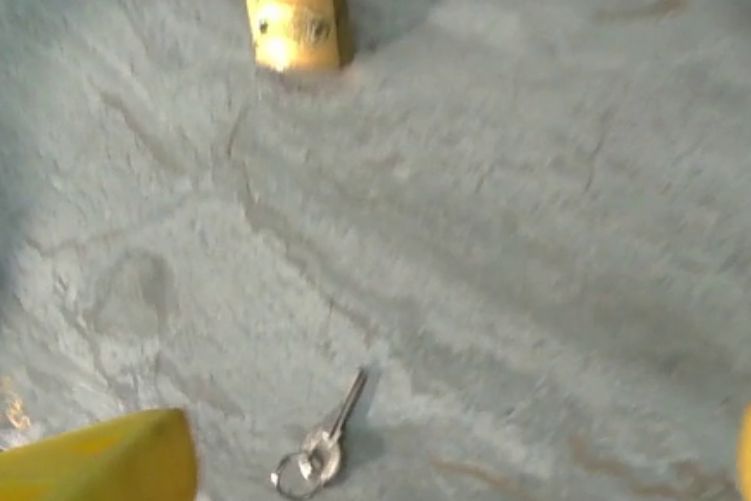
Question: Are both of these false from the camera's view: 'the padlock at pixel [296, 23] is right of the gripper' and 'the gripper is left of the padlock at pixel [296, 23]'?
Answer: yes

Question: Going from the bottom of the image toward the top, which do you get to later: the key at pixel [323, 439] or the padlock at pixel [296, 23]?
Answer: the padlock

Question: In the camera view, is neither 'the gripper is right of the padlock at pixel [296, 23]' nor 'the padlock at pixel [296, 23] is left of the gripper' false?
Answer: yes

